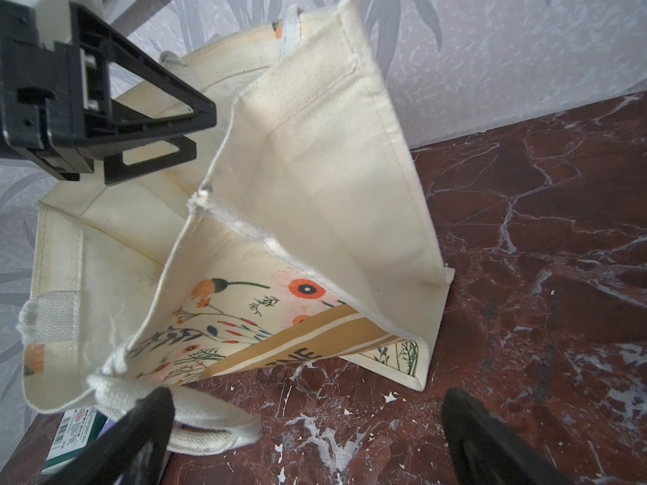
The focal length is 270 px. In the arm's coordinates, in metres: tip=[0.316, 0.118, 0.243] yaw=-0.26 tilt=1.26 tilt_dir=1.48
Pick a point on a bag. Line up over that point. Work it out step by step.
Bag: at (264, 255)
Going straight down, the gripper lands at: (421, 473)
Offset right in the picture ≈ -0.025 m
Offset up in the picture ≈ 0.070 m
Picture right, in the arm's axes = (cos(yaw), sin(yaw)) = (cos(-0.26), sin(-0.26)) = (0.966, -0.257)
Picture up, in the arm's axes = (-sin(yaw), cos(yaw)) = (0.257, 0.966)
Move = offset right * picture right + offset up * picture up = -0.025 * (0.966, -0.257) + 0.070 * (0.257, 0.966) = (-0.006, 0.074) m
Goal = tip + move = (0.316, 0.118) + (-0.006, 0.074) = (0.310, 0.192) m
Distance to move = sqrt((-0.006)^2 + 0.074^2) = 0.074 m
Lined up to begin with (within 0.02 m)? 0.074 >= 0.02, so no
